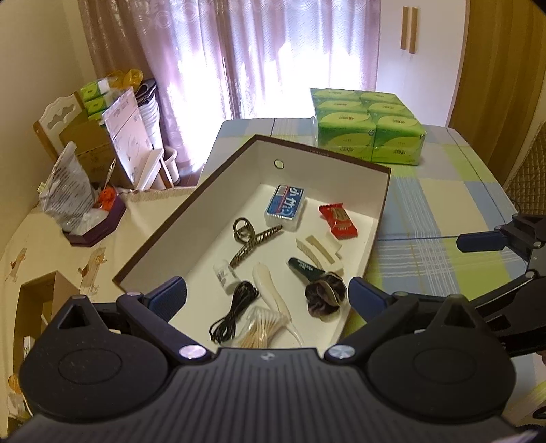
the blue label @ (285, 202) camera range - 444mm.
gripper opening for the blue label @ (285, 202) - 49mm.
